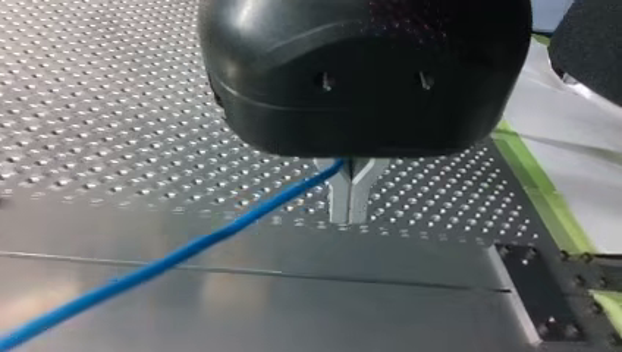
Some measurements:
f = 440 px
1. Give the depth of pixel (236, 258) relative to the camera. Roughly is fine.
34cm
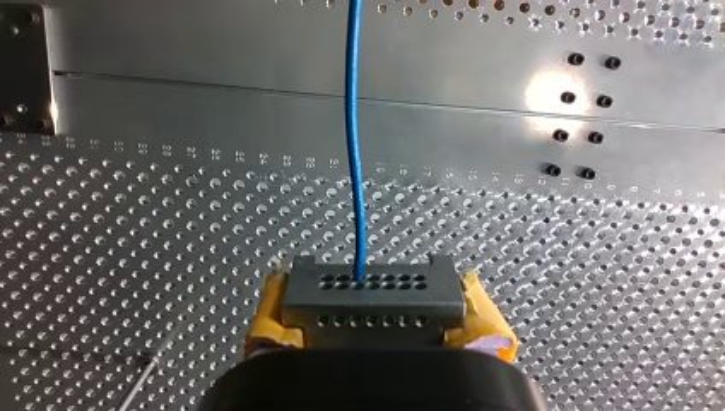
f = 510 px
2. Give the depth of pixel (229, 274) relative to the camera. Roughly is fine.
47cm
